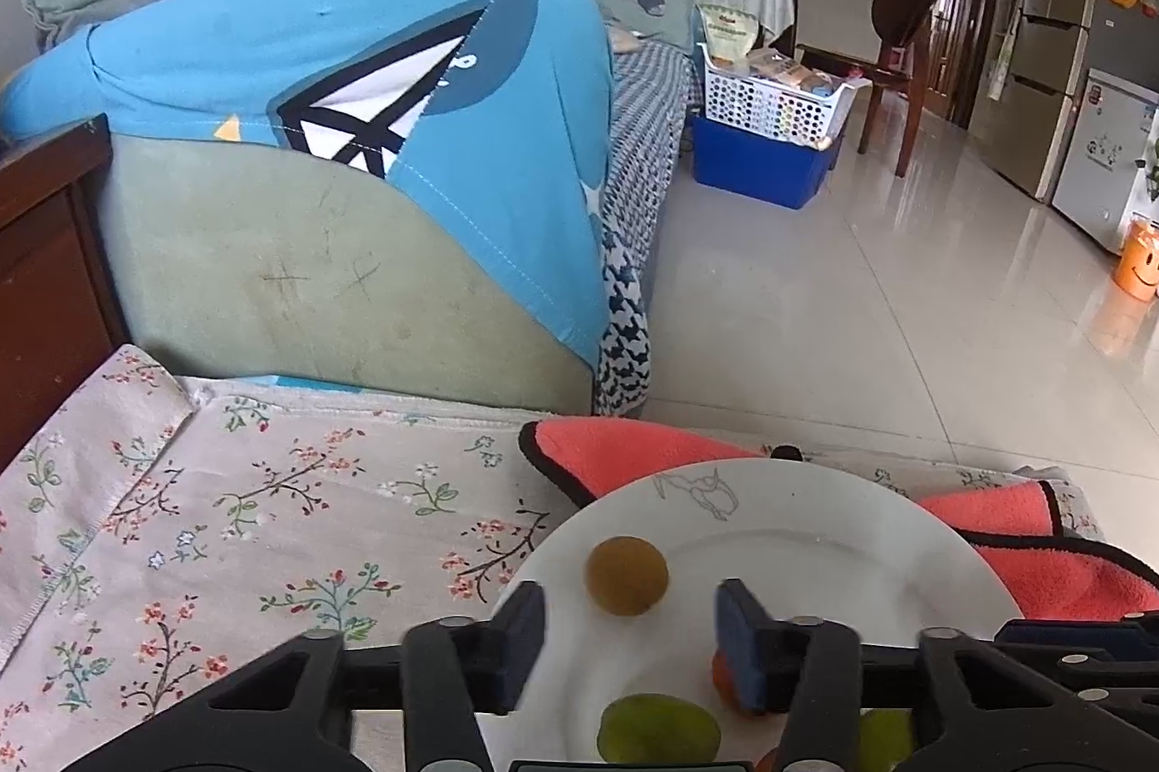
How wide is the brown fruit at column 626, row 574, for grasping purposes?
0.030 metres
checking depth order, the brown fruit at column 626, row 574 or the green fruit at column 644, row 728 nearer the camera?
The green fruit
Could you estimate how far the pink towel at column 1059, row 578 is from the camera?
0.205 metres
